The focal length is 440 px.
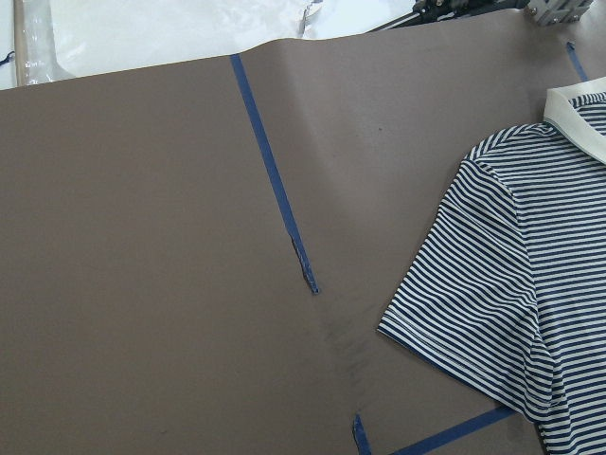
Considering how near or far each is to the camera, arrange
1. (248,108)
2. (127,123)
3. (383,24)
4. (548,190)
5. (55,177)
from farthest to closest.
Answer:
(383,24) > (548,190) > (248,108) > (127,123) > (55,177)

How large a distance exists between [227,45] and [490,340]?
464 mm

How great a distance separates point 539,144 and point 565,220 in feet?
0.287

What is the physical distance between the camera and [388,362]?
0.381 metres

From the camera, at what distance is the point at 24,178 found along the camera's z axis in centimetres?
37.6

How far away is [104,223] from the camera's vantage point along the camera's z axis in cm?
37.6

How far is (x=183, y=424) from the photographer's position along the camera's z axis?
13.35 inches

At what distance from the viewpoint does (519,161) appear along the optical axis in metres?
0.467

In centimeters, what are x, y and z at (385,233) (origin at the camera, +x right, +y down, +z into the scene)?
(7.8, 0.3, 41.8)

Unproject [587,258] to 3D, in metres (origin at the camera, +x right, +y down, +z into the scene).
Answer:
(0.289, 0.029, 0.447)

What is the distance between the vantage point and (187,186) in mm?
398

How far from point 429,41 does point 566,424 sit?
0.410 metres

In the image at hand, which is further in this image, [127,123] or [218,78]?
[218,78]

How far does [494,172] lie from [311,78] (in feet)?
0.691

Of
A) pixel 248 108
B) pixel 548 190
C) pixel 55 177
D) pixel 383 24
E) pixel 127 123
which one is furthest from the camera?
pixel 383 24

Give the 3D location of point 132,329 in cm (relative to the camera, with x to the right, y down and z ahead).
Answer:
(-13.7, 8.0, 35.4)

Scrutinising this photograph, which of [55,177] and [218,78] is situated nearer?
[55,177]

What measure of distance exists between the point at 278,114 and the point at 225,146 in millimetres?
64

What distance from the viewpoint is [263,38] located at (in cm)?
58.4

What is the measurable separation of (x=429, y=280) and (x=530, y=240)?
12.0cm

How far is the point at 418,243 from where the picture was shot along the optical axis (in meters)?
0.422

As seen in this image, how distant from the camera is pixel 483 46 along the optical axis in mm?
510
